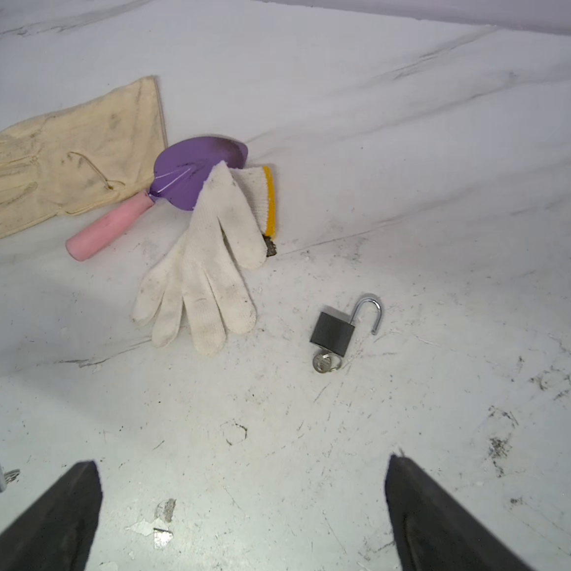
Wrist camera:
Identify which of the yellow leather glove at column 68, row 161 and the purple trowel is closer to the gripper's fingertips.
The purple trowel
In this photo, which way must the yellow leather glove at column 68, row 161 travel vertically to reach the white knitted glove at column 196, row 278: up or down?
Down
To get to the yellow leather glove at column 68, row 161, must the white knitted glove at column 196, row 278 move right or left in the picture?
Left
